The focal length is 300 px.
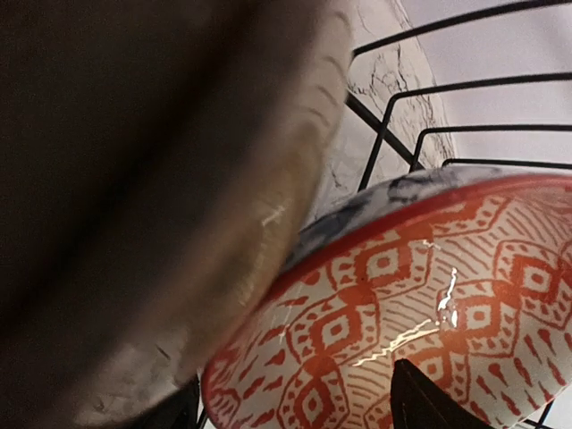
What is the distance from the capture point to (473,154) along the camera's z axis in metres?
0.211

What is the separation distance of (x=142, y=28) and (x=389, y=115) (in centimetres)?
12.3

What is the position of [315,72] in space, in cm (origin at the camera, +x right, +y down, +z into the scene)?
(1.0, -6.2, 11.7)

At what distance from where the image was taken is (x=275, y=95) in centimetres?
10.8

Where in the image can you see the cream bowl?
(269, 215)

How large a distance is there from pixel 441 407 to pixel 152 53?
132 mm

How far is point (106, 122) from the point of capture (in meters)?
0.077

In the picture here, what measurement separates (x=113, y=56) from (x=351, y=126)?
10.3 centimetres

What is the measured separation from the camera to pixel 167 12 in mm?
80

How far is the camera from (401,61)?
14.8 centimetres

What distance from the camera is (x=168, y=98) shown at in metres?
0.086

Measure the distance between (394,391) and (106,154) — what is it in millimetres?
120

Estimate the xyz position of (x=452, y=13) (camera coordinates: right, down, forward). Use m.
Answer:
(0.102, -0.131, 0.141)

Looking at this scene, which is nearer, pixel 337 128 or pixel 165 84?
pixel 165 84

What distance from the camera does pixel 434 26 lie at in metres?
0.156

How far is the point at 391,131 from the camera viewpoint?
5.88 inches

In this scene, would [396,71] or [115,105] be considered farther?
[396,71]

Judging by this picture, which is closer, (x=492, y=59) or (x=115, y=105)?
(x=115, y=105)

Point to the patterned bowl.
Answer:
(429,305)
